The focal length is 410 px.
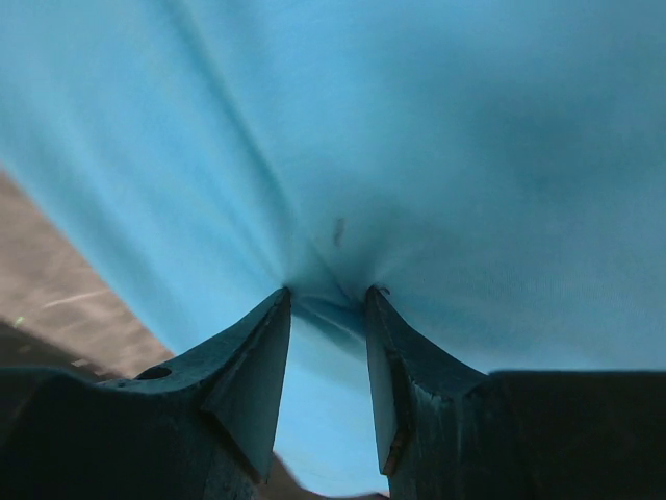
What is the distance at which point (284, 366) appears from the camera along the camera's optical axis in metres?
0.140

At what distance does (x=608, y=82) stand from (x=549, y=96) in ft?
0.041

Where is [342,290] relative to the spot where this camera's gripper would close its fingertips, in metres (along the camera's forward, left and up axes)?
(-0.002, -0.006, 0.003)

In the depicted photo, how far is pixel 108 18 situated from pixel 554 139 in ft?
0.392

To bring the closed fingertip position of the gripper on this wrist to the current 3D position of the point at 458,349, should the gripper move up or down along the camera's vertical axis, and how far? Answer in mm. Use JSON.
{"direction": "down", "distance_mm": 20}

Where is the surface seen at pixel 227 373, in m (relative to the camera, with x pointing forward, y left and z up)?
(0.076, 0.021, -0.023)

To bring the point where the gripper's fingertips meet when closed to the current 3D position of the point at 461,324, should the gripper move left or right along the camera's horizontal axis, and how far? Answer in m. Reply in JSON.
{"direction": "right", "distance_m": 0.048}

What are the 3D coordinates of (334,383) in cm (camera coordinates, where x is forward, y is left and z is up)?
(17.8, 0.3, -5.9)

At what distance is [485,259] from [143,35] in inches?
4.60

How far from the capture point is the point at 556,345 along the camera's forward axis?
0.145 metres

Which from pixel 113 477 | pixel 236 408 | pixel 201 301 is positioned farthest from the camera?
pixel 201 301

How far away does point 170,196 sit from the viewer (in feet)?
0.455

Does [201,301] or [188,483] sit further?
[201,301]

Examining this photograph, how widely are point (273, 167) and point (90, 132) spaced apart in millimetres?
60

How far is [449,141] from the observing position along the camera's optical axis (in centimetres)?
11.2

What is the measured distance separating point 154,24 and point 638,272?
6.03 inches

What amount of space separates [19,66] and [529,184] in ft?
0.494

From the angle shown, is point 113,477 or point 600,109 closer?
point 113,477

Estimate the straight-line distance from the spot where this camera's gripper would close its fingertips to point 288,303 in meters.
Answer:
0.014

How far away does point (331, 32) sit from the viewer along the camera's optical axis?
0.098m

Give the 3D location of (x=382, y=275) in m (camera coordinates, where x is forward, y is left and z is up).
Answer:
(0.140, -0.014, -0.009)

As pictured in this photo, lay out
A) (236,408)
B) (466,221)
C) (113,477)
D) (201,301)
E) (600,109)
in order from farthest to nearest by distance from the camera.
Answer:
(201,301) > (466,221) > (600,109) > (236,408) > (113,477)

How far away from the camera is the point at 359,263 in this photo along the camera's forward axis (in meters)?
0.139

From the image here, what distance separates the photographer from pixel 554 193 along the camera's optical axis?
11.5cm

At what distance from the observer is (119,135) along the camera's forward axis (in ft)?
0.418

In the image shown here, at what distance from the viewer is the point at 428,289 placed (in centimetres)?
14.0
